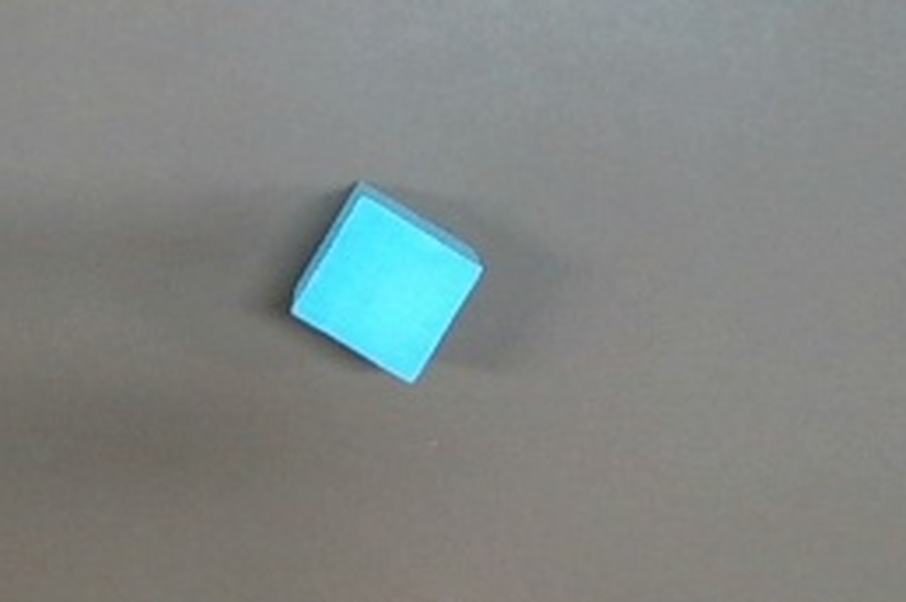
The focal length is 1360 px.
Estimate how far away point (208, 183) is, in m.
0.62
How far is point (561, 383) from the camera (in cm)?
63.1
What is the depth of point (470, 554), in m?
0.64
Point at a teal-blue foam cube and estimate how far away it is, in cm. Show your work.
Pixel: (390, 278)
Edges: (323, 246), (449, 322)
Apparent size = sqrt((449 - 323)**2 + (322 - 246)**2) = 147 px
Physical size ~ 6.2 cm
Distance = focal length * physical size / apparent size = 1360 * 6.2 / 147 = 57.4 cm
